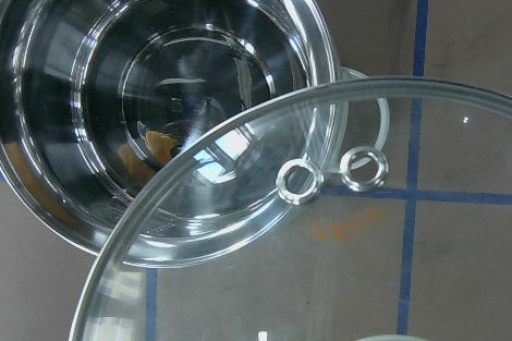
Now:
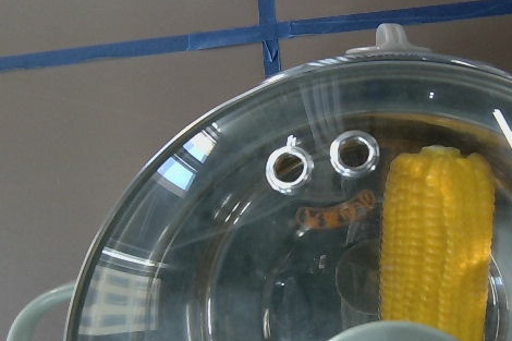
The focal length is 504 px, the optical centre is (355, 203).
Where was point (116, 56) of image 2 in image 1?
out of view
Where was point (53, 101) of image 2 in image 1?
out of view
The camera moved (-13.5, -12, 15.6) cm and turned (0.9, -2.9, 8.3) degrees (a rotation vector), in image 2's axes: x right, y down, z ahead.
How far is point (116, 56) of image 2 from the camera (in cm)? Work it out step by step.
Match in image 1: out of view, so can't triangulate
Estimated depth ≈ 31.0 cm
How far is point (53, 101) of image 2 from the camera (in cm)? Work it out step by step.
Match in image 1: out of view, so can't triangulate
Estimated depth ≈ 31.3 cm
